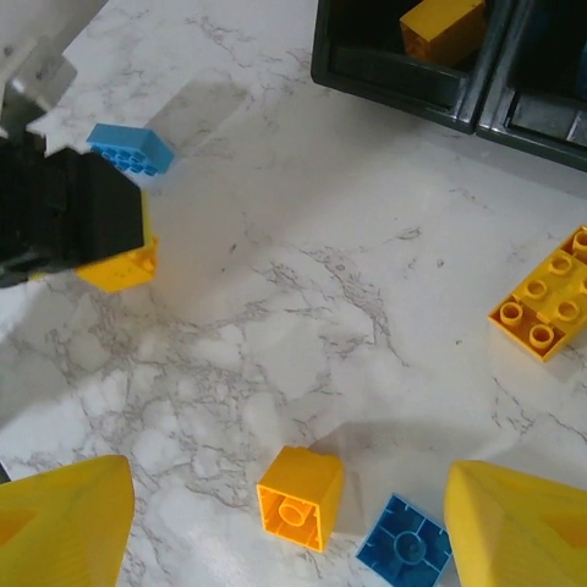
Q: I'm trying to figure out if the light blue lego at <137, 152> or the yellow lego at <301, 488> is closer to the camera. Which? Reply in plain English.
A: Measured from the camera, the closer of the light blue lego at <137, 152> and the yellow lego at <301, 488> is the yellow lego.
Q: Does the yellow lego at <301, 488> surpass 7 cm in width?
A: no
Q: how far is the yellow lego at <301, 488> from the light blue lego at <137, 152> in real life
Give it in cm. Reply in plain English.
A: Taking depth into account, the light blue lego at <137, 152> and the yellow lego at <301, 488> are 27.0 cm apart.
